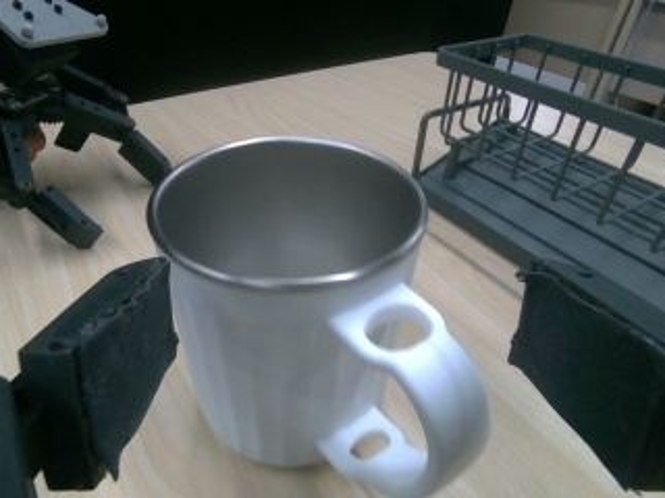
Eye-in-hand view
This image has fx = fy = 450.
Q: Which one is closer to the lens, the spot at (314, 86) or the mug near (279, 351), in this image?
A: the mug near (279, 351)
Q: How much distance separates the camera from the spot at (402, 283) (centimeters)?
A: 13.2cm
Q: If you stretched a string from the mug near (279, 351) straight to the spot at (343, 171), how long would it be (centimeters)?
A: 7.9cm
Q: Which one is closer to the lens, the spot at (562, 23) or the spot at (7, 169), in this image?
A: the spot at (7, 169)
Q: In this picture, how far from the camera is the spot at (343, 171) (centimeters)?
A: 17.6cm
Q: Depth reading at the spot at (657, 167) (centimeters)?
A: 41.0cm
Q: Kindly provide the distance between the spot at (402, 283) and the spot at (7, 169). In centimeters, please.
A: 24.2cm
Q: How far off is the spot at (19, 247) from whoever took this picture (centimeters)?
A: 27.1cm
